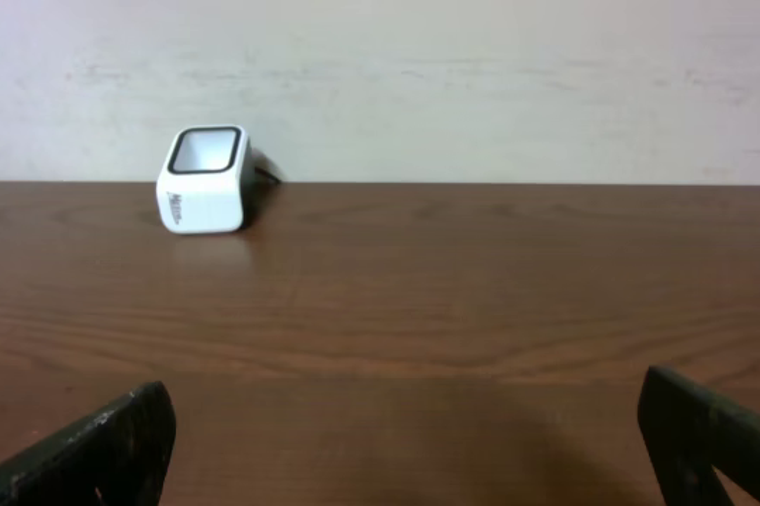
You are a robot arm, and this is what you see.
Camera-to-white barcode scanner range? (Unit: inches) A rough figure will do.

18

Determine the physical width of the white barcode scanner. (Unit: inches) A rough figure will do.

3

